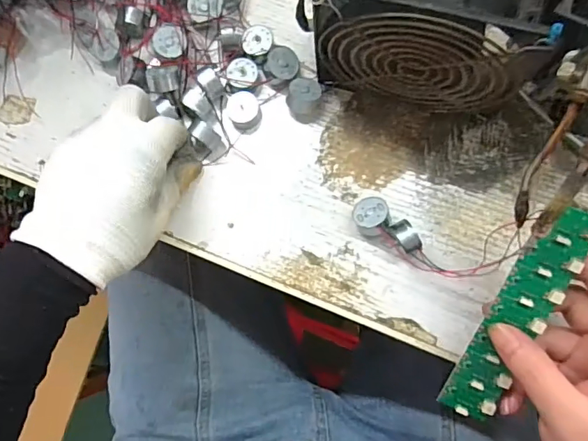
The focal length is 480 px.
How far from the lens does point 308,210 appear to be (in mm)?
352

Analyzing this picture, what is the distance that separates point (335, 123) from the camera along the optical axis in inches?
14.18

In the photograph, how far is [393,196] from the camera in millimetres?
351

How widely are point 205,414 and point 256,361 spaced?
72mm

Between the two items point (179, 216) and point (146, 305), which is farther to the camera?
point (146, 305)

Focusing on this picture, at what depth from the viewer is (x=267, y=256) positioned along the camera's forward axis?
34.9 centimetres

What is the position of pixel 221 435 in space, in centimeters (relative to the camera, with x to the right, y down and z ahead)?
(-6.8, 19.9, 42.9)

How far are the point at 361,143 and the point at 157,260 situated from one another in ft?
0.701

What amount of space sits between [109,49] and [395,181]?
0.234 metres

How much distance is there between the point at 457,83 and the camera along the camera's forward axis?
30.3 cm

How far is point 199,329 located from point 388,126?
245mm

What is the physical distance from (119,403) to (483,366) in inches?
12.92

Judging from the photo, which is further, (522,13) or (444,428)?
(444,428)

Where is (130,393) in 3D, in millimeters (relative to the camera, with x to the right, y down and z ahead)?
(-153, 162, 427)

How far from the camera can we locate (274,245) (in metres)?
0.349

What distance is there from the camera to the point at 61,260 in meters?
0.267

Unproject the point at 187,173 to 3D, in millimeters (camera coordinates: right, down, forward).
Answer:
(-78, -34, 343)

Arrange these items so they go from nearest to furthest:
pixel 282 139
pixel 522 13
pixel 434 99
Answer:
pixel 522 13, pixel 434 99, pixel 282 139

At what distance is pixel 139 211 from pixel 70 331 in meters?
0.250

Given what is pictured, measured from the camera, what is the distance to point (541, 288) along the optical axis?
0.288m

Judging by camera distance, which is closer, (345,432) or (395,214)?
(395,214)

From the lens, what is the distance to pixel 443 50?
27.2 centimetres

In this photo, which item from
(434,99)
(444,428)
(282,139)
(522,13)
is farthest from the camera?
(444,428)
